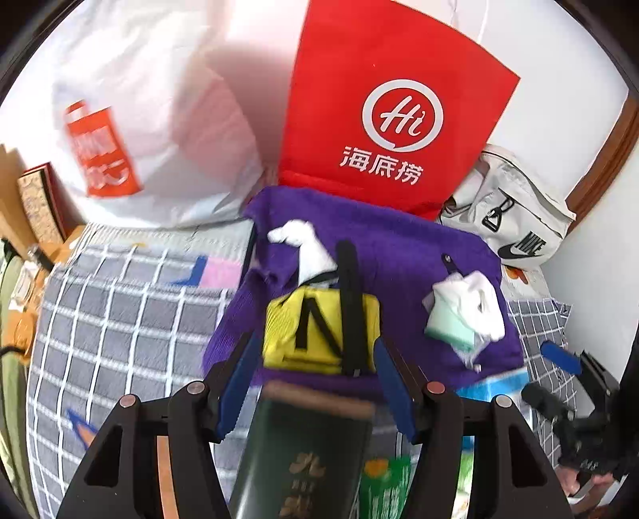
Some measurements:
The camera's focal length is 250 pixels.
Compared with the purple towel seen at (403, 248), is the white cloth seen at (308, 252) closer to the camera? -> Yes.
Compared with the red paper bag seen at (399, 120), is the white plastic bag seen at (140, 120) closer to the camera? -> Yes.
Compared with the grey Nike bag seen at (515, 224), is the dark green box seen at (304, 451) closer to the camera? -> Yes.
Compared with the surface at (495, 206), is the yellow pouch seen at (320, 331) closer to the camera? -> Yes.
